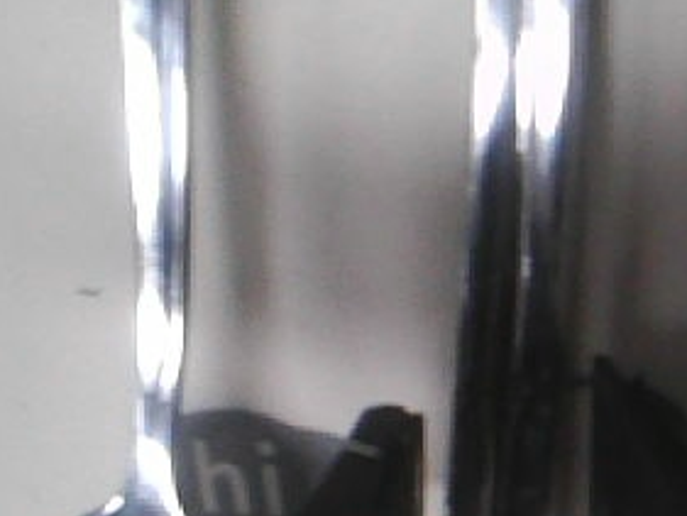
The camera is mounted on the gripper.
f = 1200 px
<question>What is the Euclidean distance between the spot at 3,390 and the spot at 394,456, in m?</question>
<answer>0.072m</answer>
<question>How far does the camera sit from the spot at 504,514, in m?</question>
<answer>0.132m</answer>
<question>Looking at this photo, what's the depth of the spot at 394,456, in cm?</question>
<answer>10.2cm</answer>
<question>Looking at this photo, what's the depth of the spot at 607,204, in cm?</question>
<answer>12.0cm</answer>
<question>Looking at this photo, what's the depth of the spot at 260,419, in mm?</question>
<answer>145mm</answer>
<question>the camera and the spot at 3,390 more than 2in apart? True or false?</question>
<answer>true</answer>
